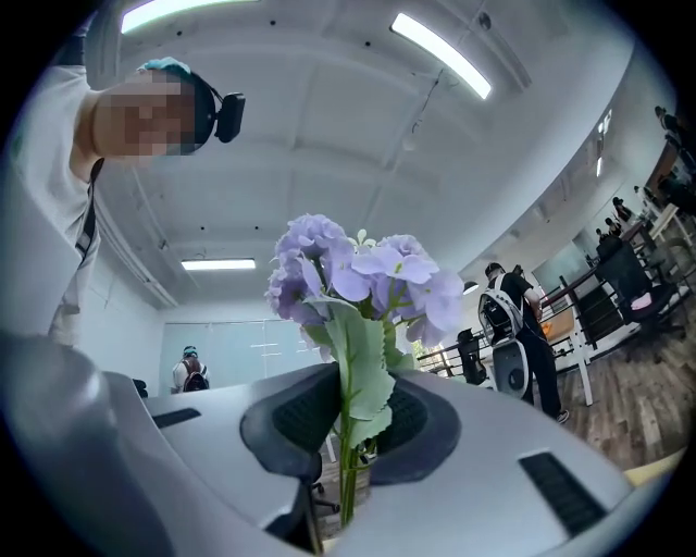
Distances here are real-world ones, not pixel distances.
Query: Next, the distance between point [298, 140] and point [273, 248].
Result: 2.20m
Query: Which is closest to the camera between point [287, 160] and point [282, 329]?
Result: Point [287, 160]
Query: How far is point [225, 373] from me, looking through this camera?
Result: 2.48m
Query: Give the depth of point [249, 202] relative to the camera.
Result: 2.51m
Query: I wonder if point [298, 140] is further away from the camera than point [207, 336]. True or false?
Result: False
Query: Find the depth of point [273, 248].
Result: 3.40m
